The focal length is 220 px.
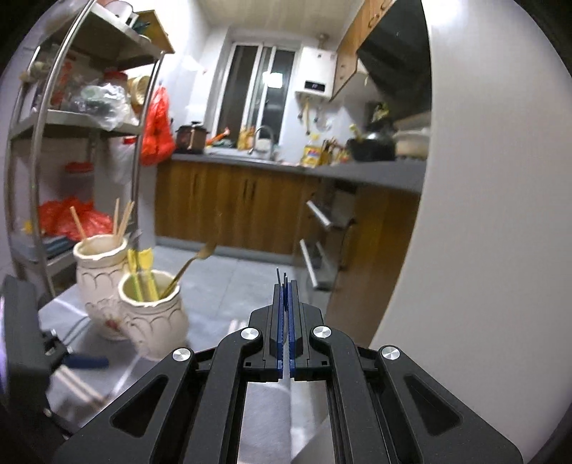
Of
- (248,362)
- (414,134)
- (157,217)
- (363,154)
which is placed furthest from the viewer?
(157,217)

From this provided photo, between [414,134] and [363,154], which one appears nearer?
[414,134]

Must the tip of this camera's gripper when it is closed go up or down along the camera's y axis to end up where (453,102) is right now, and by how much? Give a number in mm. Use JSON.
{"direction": "up", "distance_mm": 125}

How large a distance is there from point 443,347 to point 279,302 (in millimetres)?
96

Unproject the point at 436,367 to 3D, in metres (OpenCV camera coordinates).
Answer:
(0.084, 0.074, 0.086)

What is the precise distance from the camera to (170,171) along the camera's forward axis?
150.3cm

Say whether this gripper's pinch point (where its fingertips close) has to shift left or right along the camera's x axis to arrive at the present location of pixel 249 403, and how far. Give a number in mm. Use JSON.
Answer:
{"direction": "left", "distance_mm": 42}

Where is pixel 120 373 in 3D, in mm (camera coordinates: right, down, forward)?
(-204, 168, 171)

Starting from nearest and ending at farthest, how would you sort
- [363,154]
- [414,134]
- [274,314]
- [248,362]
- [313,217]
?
[248,362] < [274,314] < [414,134] < [363,154] < [313,217]

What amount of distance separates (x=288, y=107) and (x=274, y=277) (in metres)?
1.601

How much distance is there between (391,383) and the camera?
5.0 cm

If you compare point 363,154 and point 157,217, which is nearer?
point 363,154

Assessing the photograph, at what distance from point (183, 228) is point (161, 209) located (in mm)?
252

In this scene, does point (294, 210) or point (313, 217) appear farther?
point (294, 210)

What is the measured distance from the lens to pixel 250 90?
194.7 cm

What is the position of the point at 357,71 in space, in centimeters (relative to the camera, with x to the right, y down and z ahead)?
(47.0, -109.7, 110.8)

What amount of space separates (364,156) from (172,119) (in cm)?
160.6

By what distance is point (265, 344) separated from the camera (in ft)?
0.255

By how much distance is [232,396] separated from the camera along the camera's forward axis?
5.0cm

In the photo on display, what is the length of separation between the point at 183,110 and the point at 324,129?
1374 millimetres

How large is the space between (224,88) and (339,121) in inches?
50.33

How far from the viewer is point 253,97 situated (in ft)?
6.480

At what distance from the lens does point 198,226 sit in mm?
1645

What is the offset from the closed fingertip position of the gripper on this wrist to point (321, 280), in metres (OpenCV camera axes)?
(0.122, 0.119, 0.629)

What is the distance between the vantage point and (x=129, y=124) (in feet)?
2.010

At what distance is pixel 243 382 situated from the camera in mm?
64

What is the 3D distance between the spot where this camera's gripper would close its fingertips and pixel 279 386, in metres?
0.175
